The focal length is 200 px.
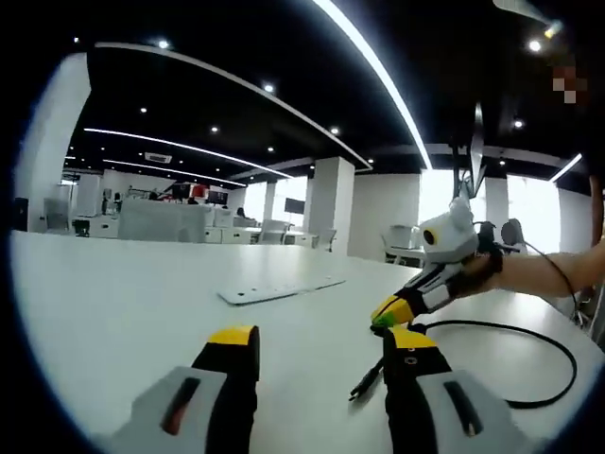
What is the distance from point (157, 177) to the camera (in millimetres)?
5450

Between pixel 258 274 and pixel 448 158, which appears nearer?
pixel 258 274

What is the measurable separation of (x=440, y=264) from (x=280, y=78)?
3100mm

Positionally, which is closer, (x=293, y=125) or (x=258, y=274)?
(x=258, y=274)

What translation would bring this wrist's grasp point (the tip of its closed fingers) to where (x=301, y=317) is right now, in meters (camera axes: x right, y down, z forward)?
(-0.018, 0.062, 0.123)

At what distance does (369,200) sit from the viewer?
216.73 inches

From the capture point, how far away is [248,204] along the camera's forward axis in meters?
6.147

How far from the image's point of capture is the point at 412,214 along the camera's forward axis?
4659 mm

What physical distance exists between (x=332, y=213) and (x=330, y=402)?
4387 mm

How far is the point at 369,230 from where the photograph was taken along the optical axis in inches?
214.12

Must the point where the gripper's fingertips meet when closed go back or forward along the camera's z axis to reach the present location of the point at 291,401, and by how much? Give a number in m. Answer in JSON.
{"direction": "back", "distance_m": 0.025}

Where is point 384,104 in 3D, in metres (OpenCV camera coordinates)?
(1.075, -2.033, 2.571)

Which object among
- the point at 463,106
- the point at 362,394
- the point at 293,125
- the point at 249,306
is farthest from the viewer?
the point at 293,125

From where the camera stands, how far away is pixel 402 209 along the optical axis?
486.0 cm

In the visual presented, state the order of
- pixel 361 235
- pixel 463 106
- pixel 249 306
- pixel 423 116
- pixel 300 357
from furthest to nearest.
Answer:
pixel 361 235 → pixel 423 116 → pixel 463 106 → pixel 249 306 → pixel 300 357

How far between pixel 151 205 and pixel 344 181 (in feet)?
14.130

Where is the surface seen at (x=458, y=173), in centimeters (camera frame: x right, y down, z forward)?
(72.9, -30.3, 80.7)

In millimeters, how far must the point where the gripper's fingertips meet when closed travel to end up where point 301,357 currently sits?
74

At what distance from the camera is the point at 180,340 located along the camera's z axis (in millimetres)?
136

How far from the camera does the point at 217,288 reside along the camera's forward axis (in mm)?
299

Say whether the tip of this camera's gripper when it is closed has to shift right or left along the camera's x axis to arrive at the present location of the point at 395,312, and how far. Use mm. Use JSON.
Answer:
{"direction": "right", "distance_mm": 97}

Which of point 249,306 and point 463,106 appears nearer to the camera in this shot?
point 249,306

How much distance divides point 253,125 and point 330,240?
283.9cm

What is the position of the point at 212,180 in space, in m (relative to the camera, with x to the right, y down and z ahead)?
(-3.556, -1.770, 5.954)

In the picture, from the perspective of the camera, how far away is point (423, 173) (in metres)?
4.448

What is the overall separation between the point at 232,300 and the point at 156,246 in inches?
20.35

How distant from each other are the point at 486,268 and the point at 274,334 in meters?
0.290
